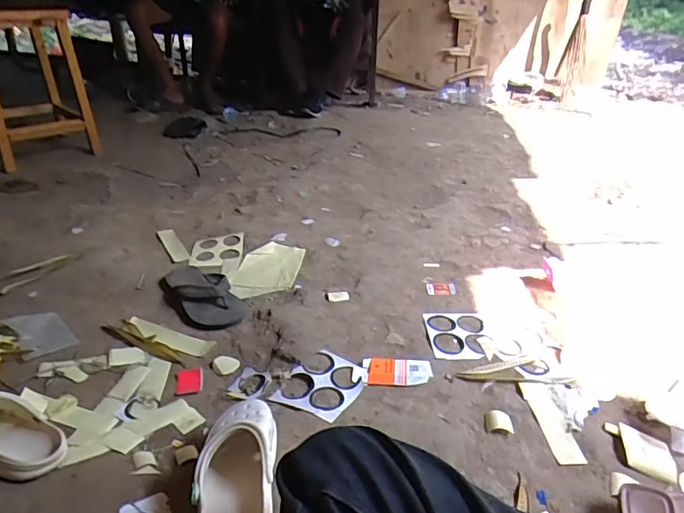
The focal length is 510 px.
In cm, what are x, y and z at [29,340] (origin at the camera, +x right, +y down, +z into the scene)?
(-58.9, 15.9, 96.7)

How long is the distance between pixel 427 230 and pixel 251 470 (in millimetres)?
842

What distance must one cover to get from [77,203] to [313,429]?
3.828ft

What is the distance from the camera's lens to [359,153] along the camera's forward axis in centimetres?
192.7

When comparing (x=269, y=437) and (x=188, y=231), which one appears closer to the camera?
(x=269, y=437)

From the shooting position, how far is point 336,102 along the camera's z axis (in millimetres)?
2582

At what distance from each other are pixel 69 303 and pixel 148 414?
41.9cm

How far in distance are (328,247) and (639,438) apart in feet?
2.557

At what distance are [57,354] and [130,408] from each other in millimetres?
208

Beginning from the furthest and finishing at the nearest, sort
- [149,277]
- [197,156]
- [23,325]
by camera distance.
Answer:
[197,156], [149,277], [23,325]

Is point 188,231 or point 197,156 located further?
point 197,156

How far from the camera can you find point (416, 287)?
44.15 inches

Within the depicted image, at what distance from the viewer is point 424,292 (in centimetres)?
110.0

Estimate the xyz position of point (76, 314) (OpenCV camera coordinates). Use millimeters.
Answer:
(-570, 124, 1100)

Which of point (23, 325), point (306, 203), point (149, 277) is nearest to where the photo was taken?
point (23, 325)

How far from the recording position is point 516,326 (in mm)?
1009

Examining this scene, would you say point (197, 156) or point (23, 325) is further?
point (197, 156)

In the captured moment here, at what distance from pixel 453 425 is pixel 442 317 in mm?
272

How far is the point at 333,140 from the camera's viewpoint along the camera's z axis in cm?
210.5

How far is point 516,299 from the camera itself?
1.105 m

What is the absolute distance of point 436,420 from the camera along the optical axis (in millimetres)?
794

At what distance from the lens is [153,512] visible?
663mm

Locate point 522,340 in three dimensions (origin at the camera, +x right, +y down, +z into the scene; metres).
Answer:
(0.345, 0.160, 0.970)
